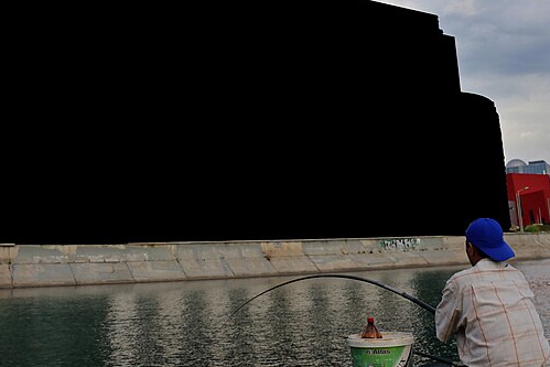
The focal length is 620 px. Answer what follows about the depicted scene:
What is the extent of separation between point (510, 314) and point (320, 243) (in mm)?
36427

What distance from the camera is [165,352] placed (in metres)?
10.6

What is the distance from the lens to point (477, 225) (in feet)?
17.1

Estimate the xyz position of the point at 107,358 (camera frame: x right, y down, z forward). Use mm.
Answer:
(-2695, 2806, 10116)

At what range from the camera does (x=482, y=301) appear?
4911 mm

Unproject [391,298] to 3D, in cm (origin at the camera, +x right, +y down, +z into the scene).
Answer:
(350, 341, 1879)

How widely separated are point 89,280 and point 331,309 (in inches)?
675

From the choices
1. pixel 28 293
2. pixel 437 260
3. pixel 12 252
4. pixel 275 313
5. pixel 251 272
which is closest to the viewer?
pixel 275 313

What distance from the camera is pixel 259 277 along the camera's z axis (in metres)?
35.9

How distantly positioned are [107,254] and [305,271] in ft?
40.3

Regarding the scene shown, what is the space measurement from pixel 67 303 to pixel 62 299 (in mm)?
1968

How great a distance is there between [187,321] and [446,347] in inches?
251

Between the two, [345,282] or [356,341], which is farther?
[345,282]

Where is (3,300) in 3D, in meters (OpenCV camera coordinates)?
(-9.30, 3.99, 21.42)

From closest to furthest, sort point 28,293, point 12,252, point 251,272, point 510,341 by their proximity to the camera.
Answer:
point 510,341 < point 28,293 < point 12,252 < point 251,272

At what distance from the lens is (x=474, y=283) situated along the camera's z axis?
498 centimetres

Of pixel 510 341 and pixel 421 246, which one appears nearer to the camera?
pixel 510 341

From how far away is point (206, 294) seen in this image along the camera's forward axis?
22667mm

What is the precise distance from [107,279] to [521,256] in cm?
3867

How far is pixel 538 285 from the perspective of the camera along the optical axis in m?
22.8

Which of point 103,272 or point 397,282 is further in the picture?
point 103,272

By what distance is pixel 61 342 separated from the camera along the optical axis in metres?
12.0

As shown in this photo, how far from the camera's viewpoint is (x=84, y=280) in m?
29.7
